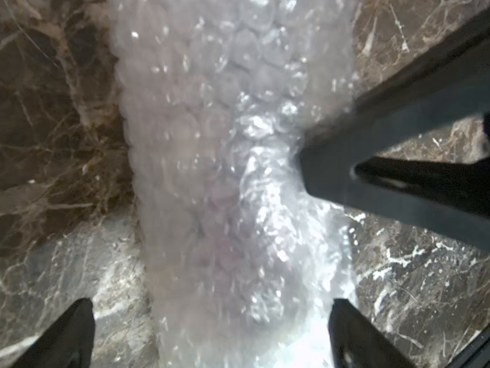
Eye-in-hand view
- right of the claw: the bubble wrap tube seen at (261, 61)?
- yep
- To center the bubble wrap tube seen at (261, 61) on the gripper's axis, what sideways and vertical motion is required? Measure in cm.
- right by 1.6 centimetres, then up by 7.2 centimetres
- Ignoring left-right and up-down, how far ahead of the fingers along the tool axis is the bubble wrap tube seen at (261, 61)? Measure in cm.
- roughly 2.9 centimetres
